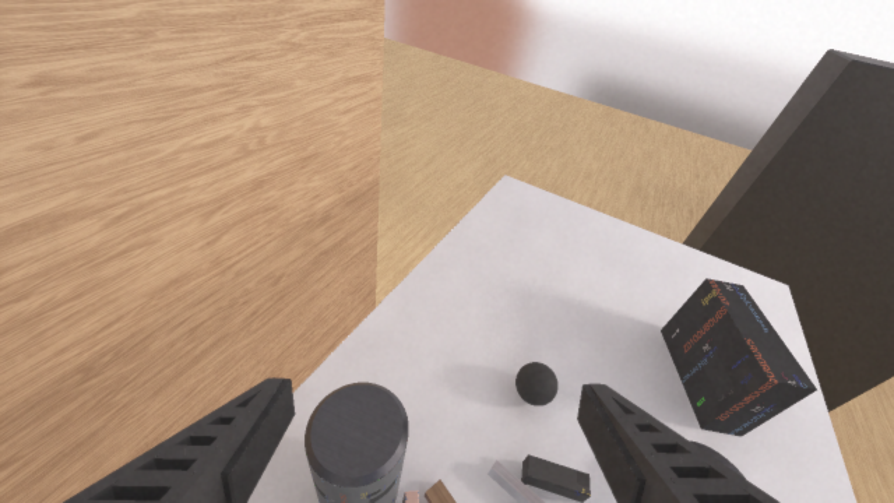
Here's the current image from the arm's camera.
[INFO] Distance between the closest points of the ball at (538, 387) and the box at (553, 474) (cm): 5.1
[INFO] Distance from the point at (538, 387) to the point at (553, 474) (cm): 7.5
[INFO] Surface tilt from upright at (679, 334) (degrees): 0
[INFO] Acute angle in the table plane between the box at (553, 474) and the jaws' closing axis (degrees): 14
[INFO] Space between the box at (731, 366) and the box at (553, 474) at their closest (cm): 16.5
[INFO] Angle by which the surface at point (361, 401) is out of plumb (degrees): 90
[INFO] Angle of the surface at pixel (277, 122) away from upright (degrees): 0
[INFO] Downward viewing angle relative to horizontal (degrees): 41
